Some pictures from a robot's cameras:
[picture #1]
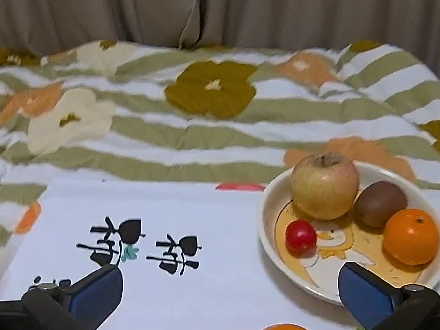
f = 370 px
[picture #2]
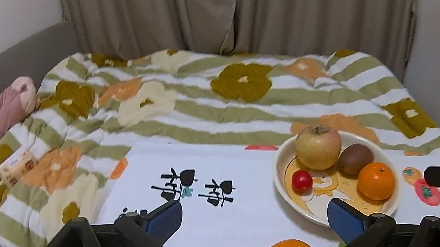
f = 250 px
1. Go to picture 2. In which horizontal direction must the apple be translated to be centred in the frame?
left
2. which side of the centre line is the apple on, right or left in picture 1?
right
